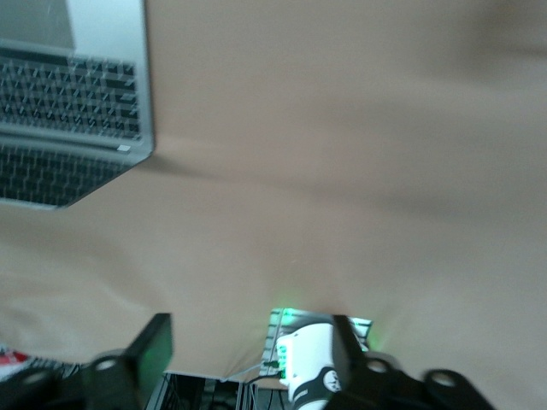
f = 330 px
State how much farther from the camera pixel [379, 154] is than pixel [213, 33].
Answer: roughly 7.1 centimetres
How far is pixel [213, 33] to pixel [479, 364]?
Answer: roughly 80.0 centimetres
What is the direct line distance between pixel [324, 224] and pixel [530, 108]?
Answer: roughly 30.9 centimetres
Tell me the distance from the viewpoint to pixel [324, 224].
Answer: roughly 52.4 centimetres
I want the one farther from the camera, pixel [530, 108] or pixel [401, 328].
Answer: pixel [401, 328]
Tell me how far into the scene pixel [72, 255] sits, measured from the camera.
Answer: roughly 58.3 centimetres
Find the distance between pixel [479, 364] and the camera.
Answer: roughly 69.4 centimetres
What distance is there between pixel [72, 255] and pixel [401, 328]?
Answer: roughly 63.0 centimetres
